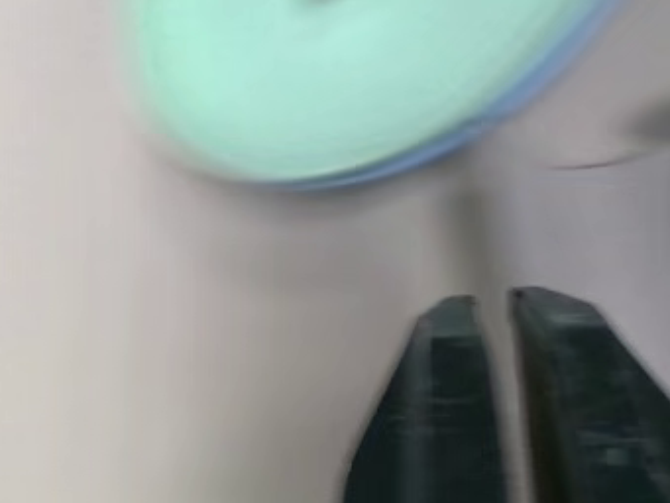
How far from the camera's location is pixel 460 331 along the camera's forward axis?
0.275 feet

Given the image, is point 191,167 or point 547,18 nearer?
point 547,18

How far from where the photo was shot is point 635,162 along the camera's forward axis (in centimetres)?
19.4

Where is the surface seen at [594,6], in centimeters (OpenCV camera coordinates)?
(7.2, -6.8, 20.6)

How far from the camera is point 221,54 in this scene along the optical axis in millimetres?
274

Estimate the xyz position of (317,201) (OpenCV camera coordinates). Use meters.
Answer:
(-0.005, -0.016, 0.252)

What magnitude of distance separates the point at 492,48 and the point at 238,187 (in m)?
0.10

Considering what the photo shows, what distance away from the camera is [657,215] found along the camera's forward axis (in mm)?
189

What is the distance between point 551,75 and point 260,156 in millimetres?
96

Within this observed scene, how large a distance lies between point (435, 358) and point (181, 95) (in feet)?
0.71

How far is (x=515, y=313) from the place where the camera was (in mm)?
91

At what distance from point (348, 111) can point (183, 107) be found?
2.57 inches

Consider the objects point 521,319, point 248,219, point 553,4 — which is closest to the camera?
point 521,319

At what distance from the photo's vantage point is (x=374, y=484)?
0.218 ft

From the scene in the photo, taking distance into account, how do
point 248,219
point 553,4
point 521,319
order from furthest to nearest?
point 248,219
point 553,4
point 521,319

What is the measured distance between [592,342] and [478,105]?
14.7cm

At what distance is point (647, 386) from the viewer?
7.2 cm

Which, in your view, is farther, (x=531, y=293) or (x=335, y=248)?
(x=335, y=248)

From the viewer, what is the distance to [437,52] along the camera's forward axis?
0.748 ft

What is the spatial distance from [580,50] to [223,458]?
0.538 feet

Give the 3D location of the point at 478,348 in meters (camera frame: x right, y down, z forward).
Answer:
(0.015, 0.010, 0.080)

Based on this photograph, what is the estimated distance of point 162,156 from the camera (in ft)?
0.96
